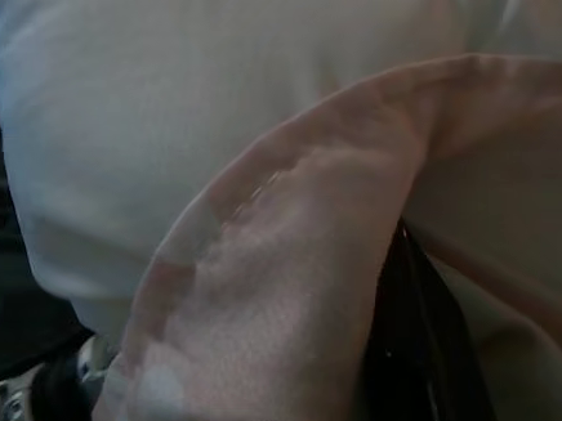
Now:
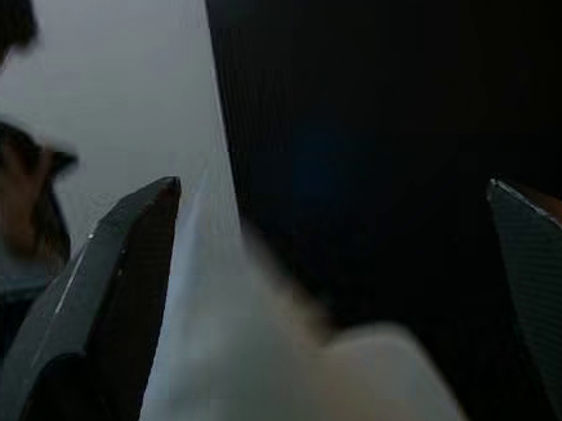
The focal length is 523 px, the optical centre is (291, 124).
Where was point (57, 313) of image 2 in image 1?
on the gripper
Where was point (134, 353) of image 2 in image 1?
on the gripper
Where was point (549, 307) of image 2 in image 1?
on the gripper
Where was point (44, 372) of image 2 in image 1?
on the gripper
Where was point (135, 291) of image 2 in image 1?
on the gripper
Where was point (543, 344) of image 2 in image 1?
on the gripper
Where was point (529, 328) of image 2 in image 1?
on the gripper
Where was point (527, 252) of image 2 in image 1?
on the gripper
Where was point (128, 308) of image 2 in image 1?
on the gripper
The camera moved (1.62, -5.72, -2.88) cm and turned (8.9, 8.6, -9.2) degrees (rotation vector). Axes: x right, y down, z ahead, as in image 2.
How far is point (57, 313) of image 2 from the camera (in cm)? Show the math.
In image 1: it moves with the camera, so can't triangulate
Estimated depth ~ 6.9 cm
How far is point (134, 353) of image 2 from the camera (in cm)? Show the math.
In image 1: it moves with the camera, so can't triangulate
Estimated depth ~ 7.8 cm
